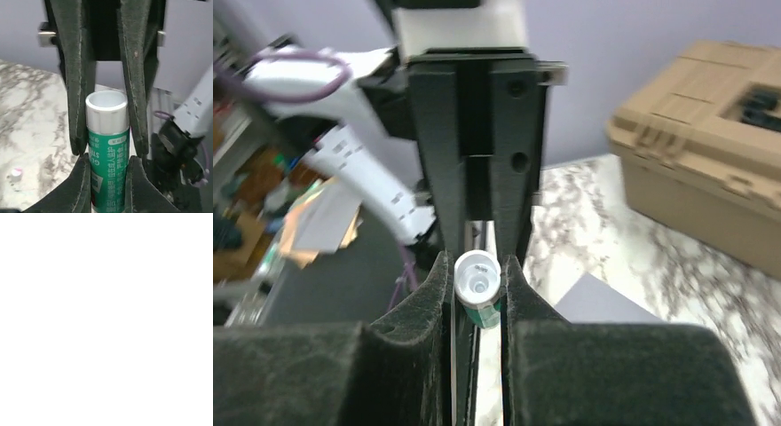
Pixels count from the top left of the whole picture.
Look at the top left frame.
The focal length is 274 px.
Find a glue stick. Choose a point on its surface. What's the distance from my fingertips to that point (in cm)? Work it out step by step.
Where the fingertips would meet: pixel (112, 162), depth ≈ 14.9 cm
Glue stick: pixel (108, 128), depth ≈ 11.1 cm
Ahead = object depth - fingertip depth = 11.1 - 14.9 = -3.8 cm
Right of the fingertips ≈ 0.0 cm
Down from the fingertips ≈ -1.9 cm
Distance = sqrt(ahead^2 + right^2 + down^2) = sqrt((-3.8)^2 + 0.0^2 + (-1.9)^2) = 4.2 cm
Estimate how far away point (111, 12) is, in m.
0.151
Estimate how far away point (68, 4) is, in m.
0.118
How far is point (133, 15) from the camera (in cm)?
11.8
